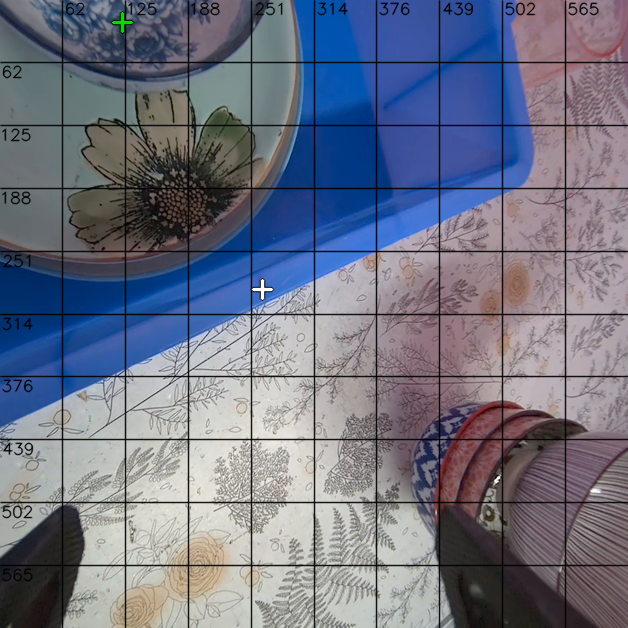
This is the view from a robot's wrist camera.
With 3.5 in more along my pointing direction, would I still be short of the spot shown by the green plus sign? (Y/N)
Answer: Y
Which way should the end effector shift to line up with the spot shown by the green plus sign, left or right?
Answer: left
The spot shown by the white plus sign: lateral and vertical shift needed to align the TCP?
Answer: right: 0.1 in, up: 1.2 in
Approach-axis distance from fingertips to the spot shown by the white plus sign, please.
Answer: 2.9 in
